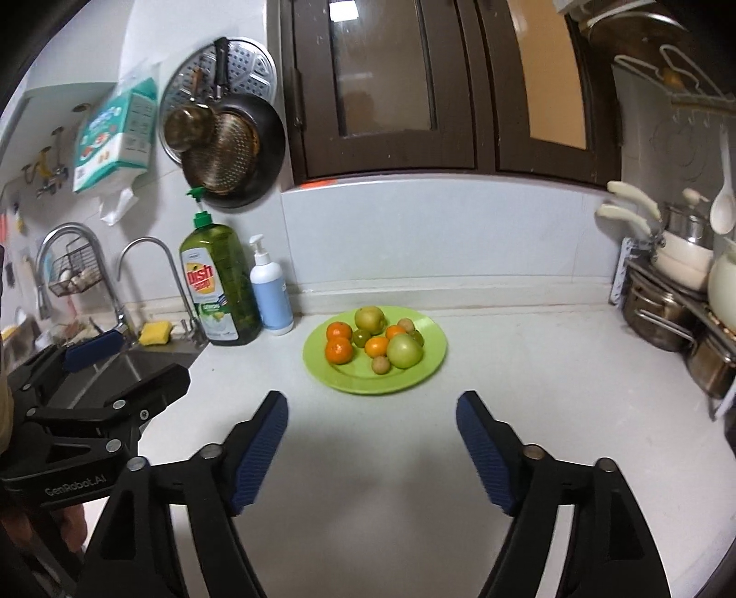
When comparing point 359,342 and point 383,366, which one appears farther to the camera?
point 359,342

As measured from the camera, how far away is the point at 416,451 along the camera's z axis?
11.26 inches

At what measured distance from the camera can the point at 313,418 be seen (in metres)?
0.340

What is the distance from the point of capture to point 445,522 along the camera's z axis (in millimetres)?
208

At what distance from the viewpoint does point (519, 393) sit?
0.338 m

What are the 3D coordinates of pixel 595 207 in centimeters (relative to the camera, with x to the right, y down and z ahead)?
(46.5, -22.7, 42.0)

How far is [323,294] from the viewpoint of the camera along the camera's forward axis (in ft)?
1.829

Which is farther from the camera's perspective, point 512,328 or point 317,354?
point 512,328

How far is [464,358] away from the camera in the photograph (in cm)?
41.6

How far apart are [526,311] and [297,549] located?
1.811 feet

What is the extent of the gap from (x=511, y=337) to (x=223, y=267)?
0.504m

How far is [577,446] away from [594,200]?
47.7 centimetres

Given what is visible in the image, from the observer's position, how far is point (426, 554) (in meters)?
0.182

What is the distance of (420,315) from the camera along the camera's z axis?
497mm

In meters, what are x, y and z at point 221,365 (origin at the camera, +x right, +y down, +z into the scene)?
(-0.266, 0.086, 0.447)

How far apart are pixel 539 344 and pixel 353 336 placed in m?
0.318

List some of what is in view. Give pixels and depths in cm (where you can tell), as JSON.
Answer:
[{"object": "green dish soap bottle", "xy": [220, 285], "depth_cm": 43.1}, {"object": "lime green plate", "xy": [428, 370], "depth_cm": 37.6}, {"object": "yellow-green fruit", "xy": [369, 319], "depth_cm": 46.1}, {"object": "white pump bottle", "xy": [270, 290], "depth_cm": 46.8}, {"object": "rack", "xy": [683, 298]}, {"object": "large green apple", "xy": [404, 351], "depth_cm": 38.3}]
